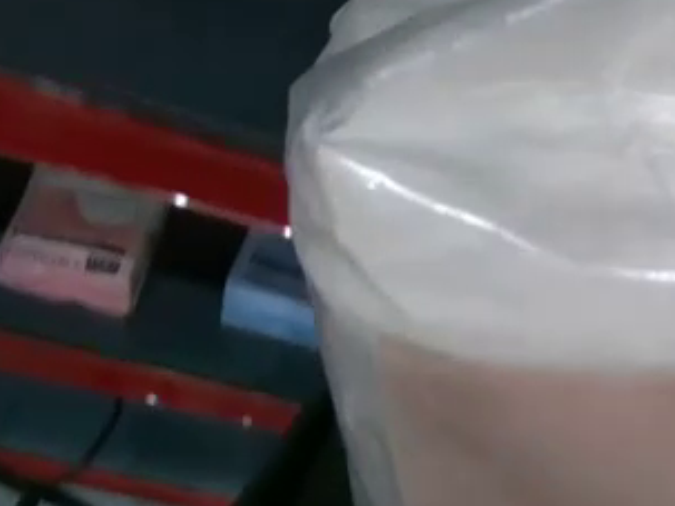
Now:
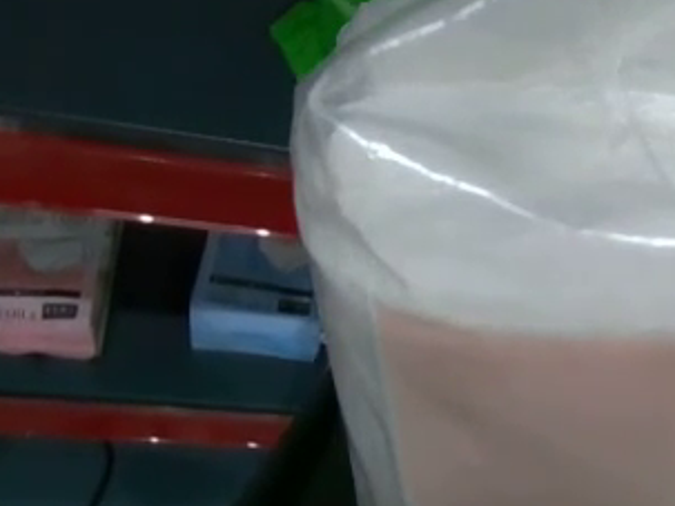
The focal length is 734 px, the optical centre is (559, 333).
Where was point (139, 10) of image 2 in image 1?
[244, 15]
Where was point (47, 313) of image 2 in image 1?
[91, 265]
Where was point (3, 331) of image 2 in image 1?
[46, 275]
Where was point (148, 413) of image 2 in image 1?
[168, 377]
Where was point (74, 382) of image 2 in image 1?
[105, 337]
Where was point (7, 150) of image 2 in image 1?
[101, 130]
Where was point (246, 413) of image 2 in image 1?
[261, 393]
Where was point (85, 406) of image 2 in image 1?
[110, 361]
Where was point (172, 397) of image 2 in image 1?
[194, 366]
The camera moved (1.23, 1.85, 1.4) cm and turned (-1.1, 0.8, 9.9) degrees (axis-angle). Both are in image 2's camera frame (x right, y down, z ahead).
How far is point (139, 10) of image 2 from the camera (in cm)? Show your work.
Same point in image 1: (244, 15)
Lens distortion: small
Corrected for the turn = (244, 15) rotated by (1.1, -0.8, -9.9) degrees = (177, 57)
Parallax in y = 57 - 10 = 47 px
Pixels from centre = 57 - 333 = -276 px
Depth = (focal length × move down - pixels from centre × move ahead) / parallax = (734 × 1.85 - (-276) × 1.4) / 47 = (1357.9 - (-386.4)) / 47 = 1744.3 / 47 = 37.1 cm
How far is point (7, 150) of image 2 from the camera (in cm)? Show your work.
Same point in image 1: (101, 130)
Lens distortion: small
Corrected for the turn = (101, 130) rotated by (1.1, -0.8, -9.9) degrees = (55, 197)
Parallax in x = 55 - 7 = 48 px
Pixels from centre = 55 - 559 = -504 px
Depth = (focal length × move right - pixels from centre × move ahead) / parallax = (734 × 1.23 - (-504) × 1.4) / 48 = (902.82 - (-705.6)) / 48 = 1608.42 / 48 = 33.5 cm
